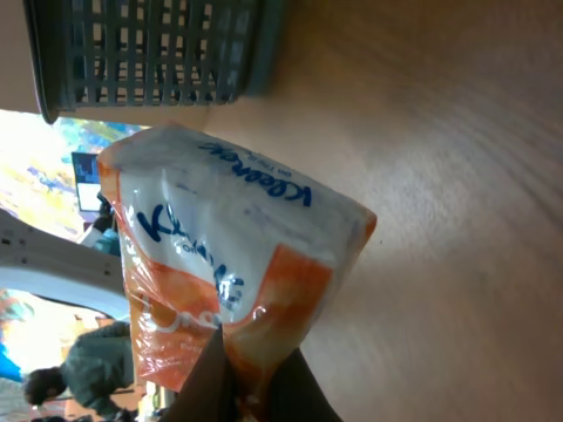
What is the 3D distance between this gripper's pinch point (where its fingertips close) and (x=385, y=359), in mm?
221

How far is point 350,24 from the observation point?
33.5 cm

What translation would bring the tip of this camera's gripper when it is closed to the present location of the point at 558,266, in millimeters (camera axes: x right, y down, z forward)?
(129, -10, 80)

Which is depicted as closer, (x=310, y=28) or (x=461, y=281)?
(x=461, y=281)

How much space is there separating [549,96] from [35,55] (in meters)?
0.44

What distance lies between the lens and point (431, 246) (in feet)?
0.80

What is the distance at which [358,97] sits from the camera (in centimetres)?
32.2

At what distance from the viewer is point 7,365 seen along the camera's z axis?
351.1 centimetres

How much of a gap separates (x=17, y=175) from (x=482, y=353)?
3317 millimetres

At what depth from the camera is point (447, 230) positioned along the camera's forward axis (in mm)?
233

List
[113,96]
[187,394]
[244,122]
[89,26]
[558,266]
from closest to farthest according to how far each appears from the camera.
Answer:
[187,394] < [558,266] < [89,26] < [113,96] < [244,122]

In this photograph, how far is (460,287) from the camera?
0.22 m

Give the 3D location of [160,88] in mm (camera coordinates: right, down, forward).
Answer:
(-151, -152, 460)

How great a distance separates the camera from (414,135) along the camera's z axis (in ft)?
0.85

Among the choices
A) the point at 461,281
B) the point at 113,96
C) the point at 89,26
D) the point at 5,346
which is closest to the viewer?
the point at 461,281

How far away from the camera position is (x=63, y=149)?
274.8 cm

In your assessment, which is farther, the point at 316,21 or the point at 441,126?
the point at 316,21

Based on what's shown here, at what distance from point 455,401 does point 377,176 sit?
156mm

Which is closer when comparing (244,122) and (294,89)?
(294,89)

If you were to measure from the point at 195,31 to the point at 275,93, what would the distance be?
4.97 inches

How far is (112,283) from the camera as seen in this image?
39.2 centimetres

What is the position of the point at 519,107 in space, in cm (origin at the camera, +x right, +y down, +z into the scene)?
(11.4, -5.0, 19.2)

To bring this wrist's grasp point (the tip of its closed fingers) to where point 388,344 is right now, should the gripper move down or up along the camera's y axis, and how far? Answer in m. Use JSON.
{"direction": "down", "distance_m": 0.061}

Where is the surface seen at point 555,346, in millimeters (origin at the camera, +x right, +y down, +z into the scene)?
(120, 59, 176)

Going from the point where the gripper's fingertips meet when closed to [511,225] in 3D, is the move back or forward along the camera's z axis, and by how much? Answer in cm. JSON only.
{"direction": "forward", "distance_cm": 10.1}

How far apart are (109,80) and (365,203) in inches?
12.82

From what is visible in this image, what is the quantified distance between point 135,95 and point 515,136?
40.7 centimetres
